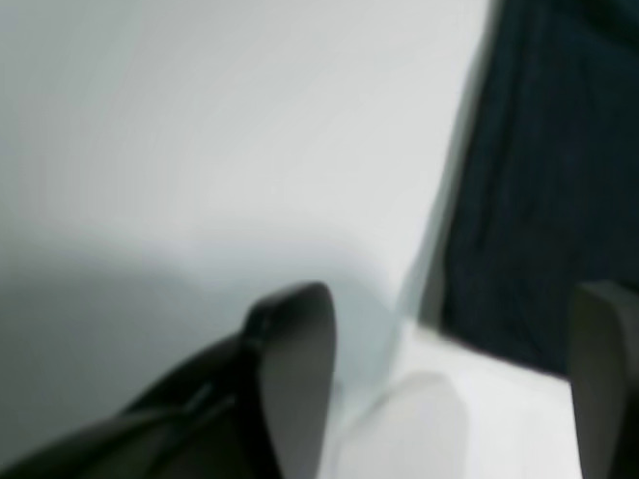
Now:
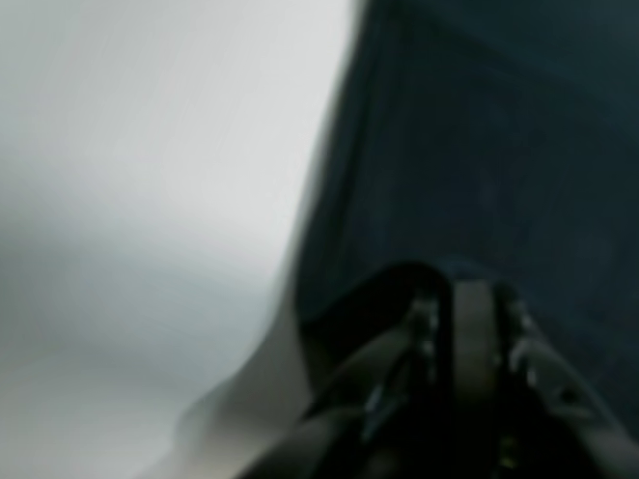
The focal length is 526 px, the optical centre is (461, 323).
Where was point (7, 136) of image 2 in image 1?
out of view
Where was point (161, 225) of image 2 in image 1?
[318, 45]
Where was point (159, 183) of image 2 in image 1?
out of view
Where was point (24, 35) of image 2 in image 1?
out of view
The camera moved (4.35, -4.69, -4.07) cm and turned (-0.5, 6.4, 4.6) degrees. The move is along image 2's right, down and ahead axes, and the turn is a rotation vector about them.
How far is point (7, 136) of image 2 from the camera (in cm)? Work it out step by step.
Same point in image 1: out of view, so can't triangulate
Depth ≈ 18.7 cm
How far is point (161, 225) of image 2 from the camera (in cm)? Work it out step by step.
Same point in image 1: (318, 45)
Lens distortion: small
Without the rotation = (318, 45) rotated by (0.5, -6.4, -4.6) degrees = (228, 43)
Shift in y = 43 - 225 = -182 px
Pixels from centre = 43 - 323 = -280 px
Depth = (focal length × move down - pixels from centre × move ahead) / shift = (526 × (-4.69) - (-280) × (-4.07)) / (-182) = (-2466.94 - 1139.6) / (-182) = -3606.54 / (-182) = 19.8 cm
